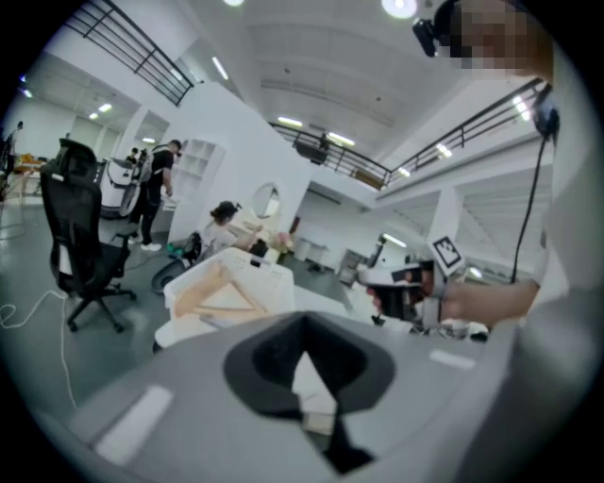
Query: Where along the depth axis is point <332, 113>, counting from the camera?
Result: 4.53 metres
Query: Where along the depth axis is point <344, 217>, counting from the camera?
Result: 4.79 metres
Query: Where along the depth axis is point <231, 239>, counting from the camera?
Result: 1.48 metres
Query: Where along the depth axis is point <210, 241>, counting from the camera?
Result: 1.31 metres
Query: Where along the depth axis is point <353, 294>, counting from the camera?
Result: 4.12 metres
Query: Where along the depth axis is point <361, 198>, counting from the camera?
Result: 3.55 metres
